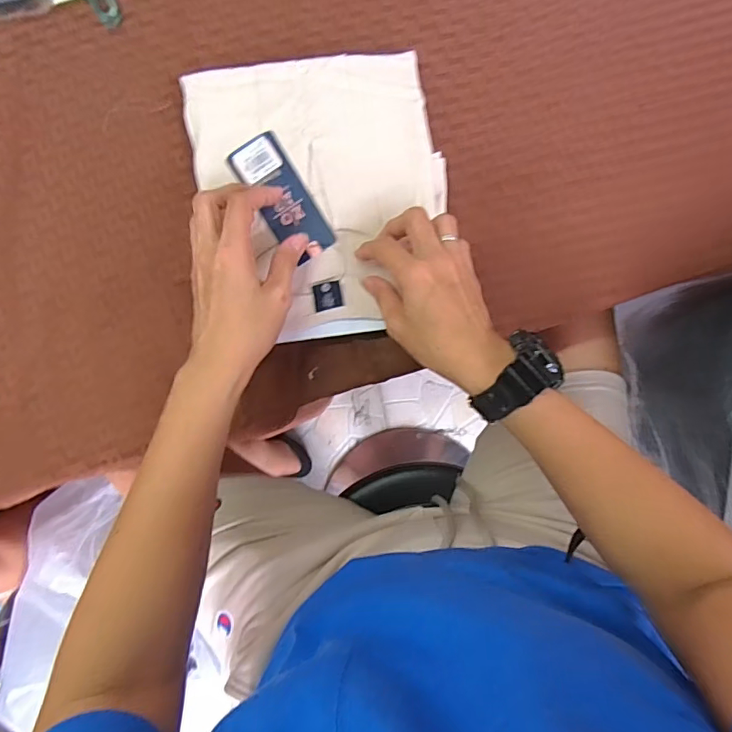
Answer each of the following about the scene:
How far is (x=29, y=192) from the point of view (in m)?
0.47

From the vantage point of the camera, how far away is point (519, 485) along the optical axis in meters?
0.52

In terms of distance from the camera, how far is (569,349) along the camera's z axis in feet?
1.75

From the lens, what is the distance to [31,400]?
1.481 feet

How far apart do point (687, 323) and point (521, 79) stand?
317mm

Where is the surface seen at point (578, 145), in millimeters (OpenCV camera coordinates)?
(202, -209, 456)

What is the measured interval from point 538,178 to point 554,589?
0.35m

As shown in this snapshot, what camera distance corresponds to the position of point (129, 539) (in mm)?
325

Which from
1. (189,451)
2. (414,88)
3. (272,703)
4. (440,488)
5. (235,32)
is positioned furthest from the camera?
(440,488)

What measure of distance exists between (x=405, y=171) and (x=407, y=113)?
5.3 centimetres

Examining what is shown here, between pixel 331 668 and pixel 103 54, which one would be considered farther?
pixel 103 54

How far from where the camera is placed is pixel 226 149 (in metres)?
0.44

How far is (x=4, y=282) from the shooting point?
46.3 centimetres

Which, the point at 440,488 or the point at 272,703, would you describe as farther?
the point at 440,488

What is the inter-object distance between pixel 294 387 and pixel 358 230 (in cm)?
15.1

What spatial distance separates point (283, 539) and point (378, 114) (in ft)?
1.38

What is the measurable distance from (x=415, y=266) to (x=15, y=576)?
72.1 cm

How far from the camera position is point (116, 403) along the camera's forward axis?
1.486 feet

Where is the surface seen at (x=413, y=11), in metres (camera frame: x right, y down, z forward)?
(0.048, -0.350, 0.480)

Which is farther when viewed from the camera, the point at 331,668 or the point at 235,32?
the point at 235,32

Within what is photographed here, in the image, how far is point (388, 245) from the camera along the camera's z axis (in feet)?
1.24

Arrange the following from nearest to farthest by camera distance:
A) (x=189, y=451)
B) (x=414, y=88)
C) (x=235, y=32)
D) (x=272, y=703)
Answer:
(x=272, y=703)
(x=189, y=451)
(x=414, y=88)
(x=235, y=32)

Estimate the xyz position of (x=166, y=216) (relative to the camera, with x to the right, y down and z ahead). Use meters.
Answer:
(-0.186, -0.140, 0.468)
